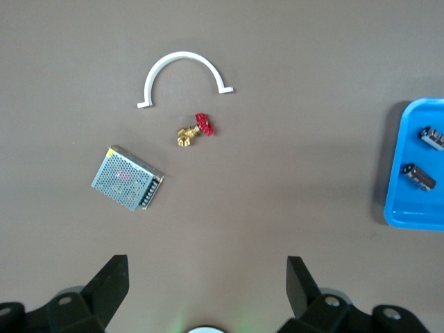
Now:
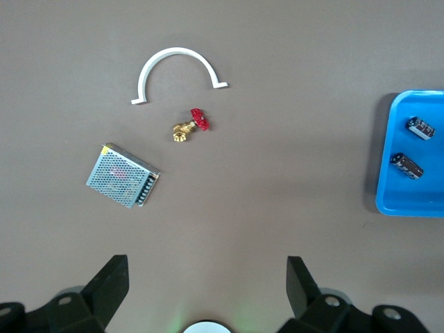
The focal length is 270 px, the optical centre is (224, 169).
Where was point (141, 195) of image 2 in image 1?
[145, 198]
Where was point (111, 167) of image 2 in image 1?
[115, 169]
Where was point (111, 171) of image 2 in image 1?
[115, 174]
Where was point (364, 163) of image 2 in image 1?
[373, 172]
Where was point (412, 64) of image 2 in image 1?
[426, 71]
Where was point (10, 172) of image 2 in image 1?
[19, 171]
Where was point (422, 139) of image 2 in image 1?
[435, 149]
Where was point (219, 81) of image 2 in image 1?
[225, 86]
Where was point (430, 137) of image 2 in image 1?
[443, 147]
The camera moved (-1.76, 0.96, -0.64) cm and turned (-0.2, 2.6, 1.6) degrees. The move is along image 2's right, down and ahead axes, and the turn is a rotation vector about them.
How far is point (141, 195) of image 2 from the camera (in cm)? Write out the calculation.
In image 1: (145, 198)
Lens distortion: small
With the camera's turn undone = (145, 198) rotated by (0.2, -2.6, -1.6) degrees = (132, 200)
Parallax in x = 132 - 141 = -9 px, too small to triangulate
Depth by eye ≈ 59.5 cm
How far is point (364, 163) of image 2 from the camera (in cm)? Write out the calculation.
In image 1: (373, 172)
Lens distortion: small
With the camera's turn undone = (373, 172) rotated by (0.2, -2.6, -1.6) degrees = (357, 167)
Parallax in x = 357 - 364 = -7 px, too small to triangulate
Depth by eye ≈ 59.0 cm
